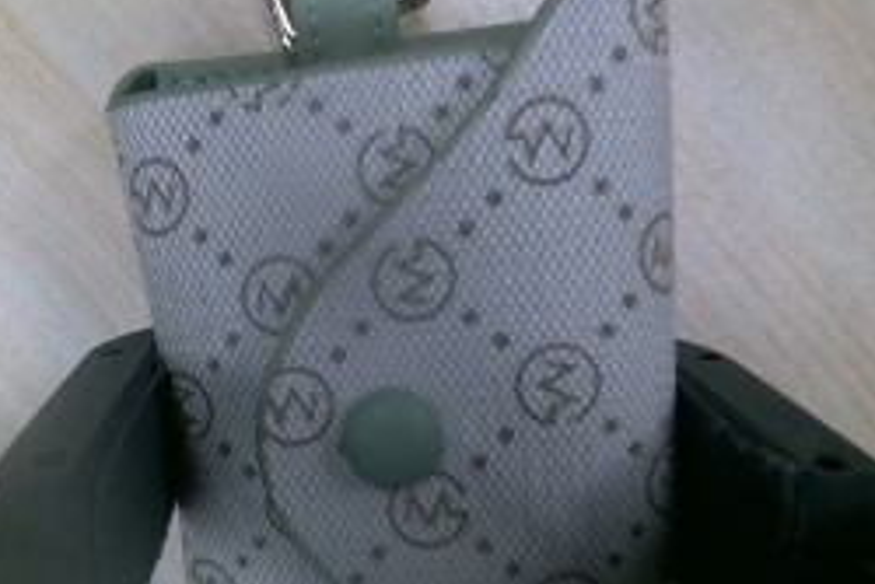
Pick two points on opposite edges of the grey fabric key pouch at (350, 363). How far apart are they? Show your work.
Actual size ≈ 4.9 cm
Endpoints: (171, 367), (675, 356)
Apparent size = √((675 - 171)² + (367 - 356)²) = 504 px
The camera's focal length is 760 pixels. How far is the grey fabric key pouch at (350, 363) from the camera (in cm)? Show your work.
Distance from the camera = focal length × actual size / apparent size = 760 × 4.9 / 504 = 7.4 cm
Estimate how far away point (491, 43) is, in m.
0.07
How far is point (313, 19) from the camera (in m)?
0.07
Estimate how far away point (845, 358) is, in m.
0.10
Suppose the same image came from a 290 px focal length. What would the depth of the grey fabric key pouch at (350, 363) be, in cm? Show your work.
Distance from the camera = focal length × actual size / apparent size = 290 × 4.9 / 504 = 2.8 cm
